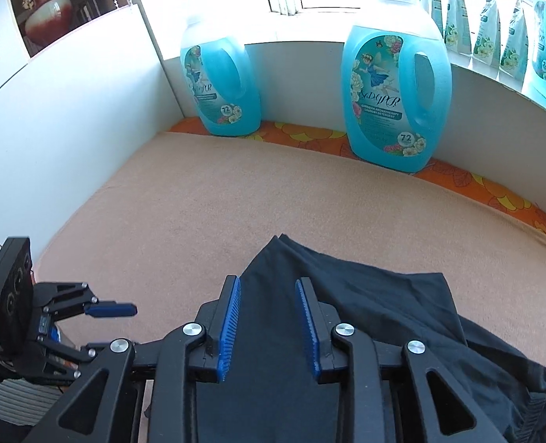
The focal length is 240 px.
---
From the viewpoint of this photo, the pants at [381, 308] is 21cm away.
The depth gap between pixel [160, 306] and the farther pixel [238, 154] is 17cm.
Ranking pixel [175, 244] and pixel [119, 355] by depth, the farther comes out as pixel [175, 244].
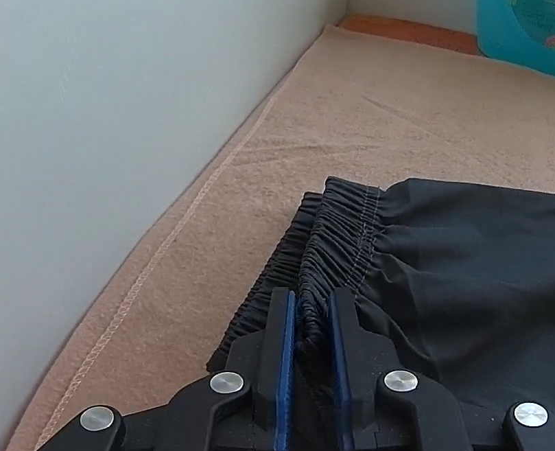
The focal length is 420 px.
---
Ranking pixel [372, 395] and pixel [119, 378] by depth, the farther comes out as pixel [119, 378].
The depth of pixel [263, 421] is 7cm.
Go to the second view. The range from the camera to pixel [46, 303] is 16cm.
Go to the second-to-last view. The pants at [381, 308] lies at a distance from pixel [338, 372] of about 17cm.
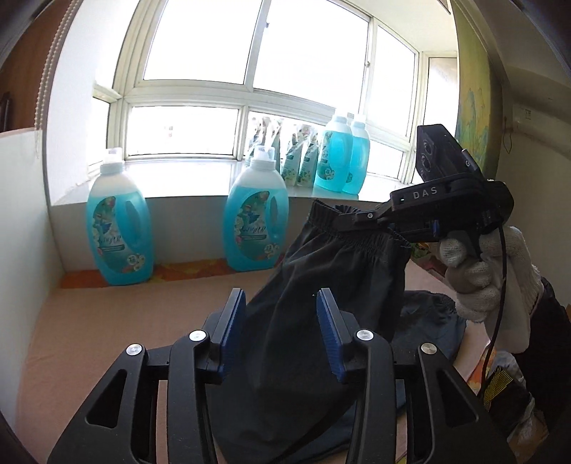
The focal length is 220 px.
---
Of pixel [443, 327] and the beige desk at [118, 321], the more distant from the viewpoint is pixel [443, 327].
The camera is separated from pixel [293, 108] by 118cm.
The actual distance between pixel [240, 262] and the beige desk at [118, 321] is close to 32cm.
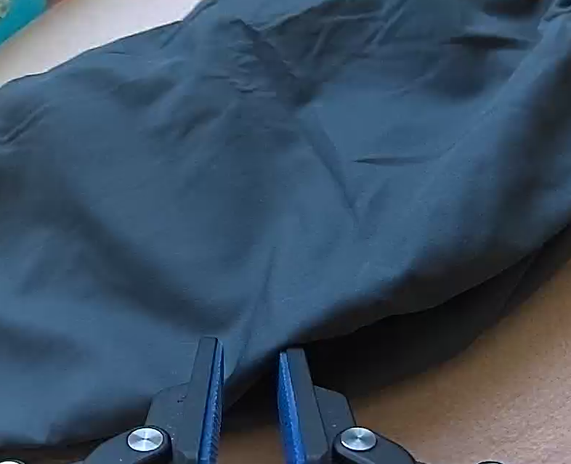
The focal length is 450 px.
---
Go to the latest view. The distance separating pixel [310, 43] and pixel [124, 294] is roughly 14cm.
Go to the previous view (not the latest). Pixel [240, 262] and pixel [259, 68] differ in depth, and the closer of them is pixel [240, 262].
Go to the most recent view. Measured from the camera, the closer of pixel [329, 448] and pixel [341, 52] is pixel [329, 448].
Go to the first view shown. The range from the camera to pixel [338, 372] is 6cm.
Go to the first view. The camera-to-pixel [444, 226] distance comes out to 28cm.
